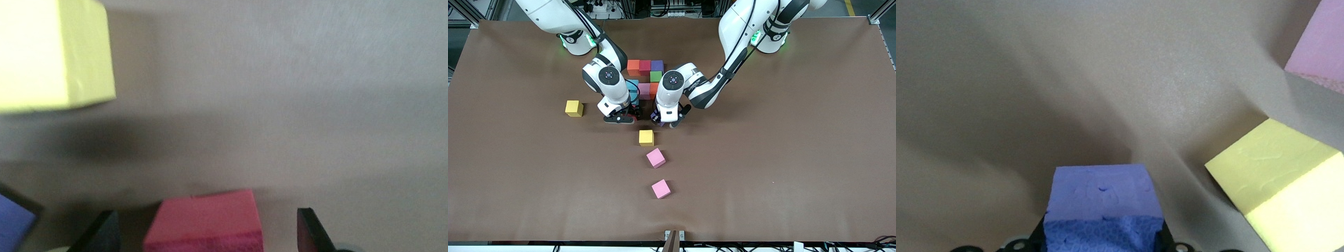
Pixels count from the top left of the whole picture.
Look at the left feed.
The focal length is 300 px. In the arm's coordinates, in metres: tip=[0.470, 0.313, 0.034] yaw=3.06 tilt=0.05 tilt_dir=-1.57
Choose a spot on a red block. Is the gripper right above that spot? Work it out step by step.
Red block: at (204, 239)
Going straight down, the gripper lands at: (209, 212)
Offset right in the picture ≈ -0.002 m
Offset up in the picture ≈ -0.004 m
Picture right, in the arm's axes = (cos(yaw), sin(yaw)) = (cos(3.06), sin(3.06)) = (-0.997, 0.082)
Picture up, in the arm's axes = (-sin(yaw), cos(yaw)) = (-0.082, -0.997)
Move = offset right * picture right + offset up * picture up = -0.002 * (-0.997, 0.082) + (-0.004) * (-0.082, -0.997) = (0.002, 0.004) m
Target = tip + move = (0.470, 0.313) + (0.002, 0.004) = (0.472, 0.317) m
Distance to move = sqrt(0.002^2 + 0.004^2) = 0.004 m
Lined up (within 0.02 m)? 0.004 < 0.02, so yes
